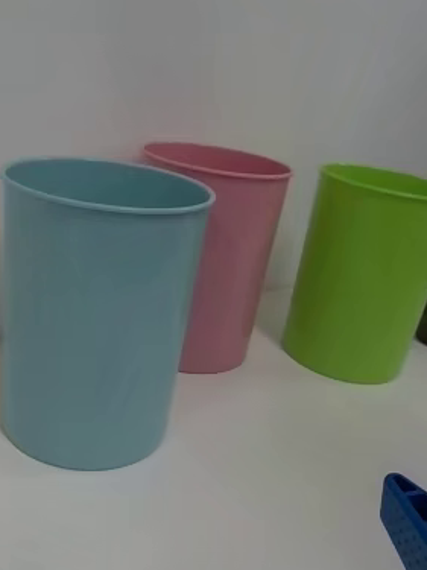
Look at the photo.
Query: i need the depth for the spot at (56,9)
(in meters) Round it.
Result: 0.52 m.
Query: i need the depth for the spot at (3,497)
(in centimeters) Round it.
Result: 39 cm.
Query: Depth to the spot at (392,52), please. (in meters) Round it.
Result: 0.82 m.
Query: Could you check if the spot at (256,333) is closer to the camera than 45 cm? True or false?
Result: False.
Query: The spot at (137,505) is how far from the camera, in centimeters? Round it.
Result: 42 cm.
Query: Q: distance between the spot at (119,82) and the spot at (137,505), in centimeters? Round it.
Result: 39 cm.
